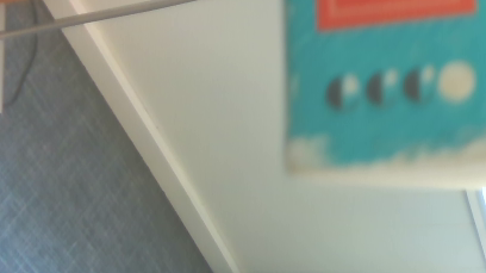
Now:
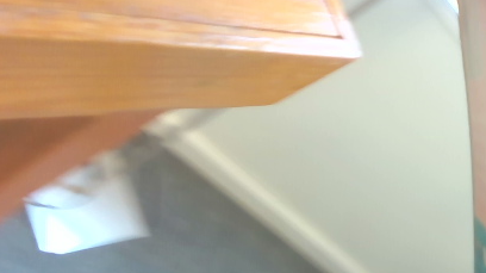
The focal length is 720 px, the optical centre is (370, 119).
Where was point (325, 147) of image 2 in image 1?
[225, 88]
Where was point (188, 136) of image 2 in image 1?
[83, 26]
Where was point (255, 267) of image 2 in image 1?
[104, 185]
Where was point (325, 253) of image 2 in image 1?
[181, 194]
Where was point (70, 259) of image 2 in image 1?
out of view
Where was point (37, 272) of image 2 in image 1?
out of view
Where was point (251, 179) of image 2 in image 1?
[132, 93]
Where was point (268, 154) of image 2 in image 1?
[161, 74]
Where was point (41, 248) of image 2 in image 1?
out of view
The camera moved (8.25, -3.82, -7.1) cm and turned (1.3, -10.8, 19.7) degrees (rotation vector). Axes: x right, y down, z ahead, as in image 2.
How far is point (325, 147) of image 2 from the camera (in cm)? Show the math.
Match in image 1: (225, 88)
Lens distortion: small
Corrected for the turn = (225, 88) rotated by (-1.3, 10.8, -19.7) degrees = (361, 131)
Parallax in x = 361 - 325 = 36 px
Pixels from centre = 361 - 370 = -9 px
Depth = (focal length * move right - pixels from centre * move ahead) / parallax = (720 * 8.25 - (-9) * (-7.1)) / 36 = (5940 - 63.9) / 36 = 5876.1 / 36 = 163.2 cm
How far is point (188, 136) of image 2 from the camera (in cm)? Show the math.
Match in image 1: (83, 26)
Lens distortion: small
Corrected for the turn = (83, 26) rotated by (-1.3, 10.8, -19.7) degrees = (218, 121)
Parallax in x = 218 - 188 = 30 px
Pixels from centre = 218 - 370 = -152 px
Depth = (focal length * move right - pixels from centre * move ahead) / parallax = (720 * 8.25 - (-152) * (-7.1)) / 30 = (5940 - 1079.2) / 30 = 4860.8 / 30 = 162.0 cm
